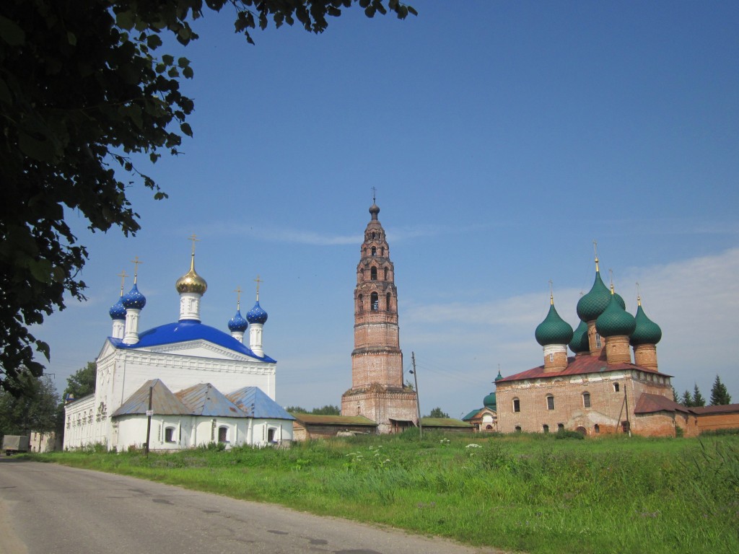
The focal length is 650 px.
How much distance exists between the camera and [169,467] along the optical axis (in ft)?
71.9

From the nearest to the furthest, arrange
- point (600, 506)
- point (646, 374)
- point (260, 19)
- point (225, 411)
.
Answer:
point (260, 19) < point (600, 506) < point (225, 411) < point (646, 374)

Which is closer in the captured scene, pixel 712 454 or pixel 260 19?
pixel 260 19

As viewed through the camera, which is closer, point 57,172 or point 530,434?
point 57,172

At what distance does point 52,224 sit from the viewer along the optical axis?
464 centimetres

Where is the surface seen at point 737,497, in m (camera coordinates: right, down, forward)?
(4.79, 2.87, 8.51)

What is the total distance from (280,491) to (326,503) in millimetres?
2016

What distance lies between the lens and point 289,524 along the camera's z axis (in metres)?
9.52

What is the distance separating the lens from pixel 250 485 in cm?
1450

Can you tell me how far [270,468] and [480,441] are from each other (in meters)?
18.7

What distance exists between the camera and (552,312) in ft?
164

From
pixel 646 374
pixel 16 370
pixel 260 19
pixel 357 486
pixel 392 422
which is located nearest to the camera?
pixel 260 19

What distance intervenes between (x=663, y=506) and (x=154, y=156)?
783cm

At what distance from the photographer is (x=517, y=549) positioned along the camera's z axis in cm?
758

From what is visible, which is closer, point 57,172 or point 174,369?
point 57,172

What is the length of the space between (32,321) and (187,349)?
120ft

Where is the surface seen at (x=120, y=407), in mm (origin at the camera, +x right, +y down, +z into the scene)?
(-13932, 7319, 36500)

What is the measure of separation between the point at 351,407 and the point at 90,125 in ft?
168

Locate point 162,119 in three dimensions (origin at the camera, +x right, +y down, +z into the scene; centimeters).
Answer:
(-144, -110, 456)

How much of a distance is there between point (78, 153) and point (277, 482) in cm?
1131

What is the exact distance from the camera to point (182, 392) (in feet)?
127

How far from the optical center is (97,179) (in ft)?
15.5

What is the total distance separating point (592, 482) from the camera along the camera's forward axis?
398 inches
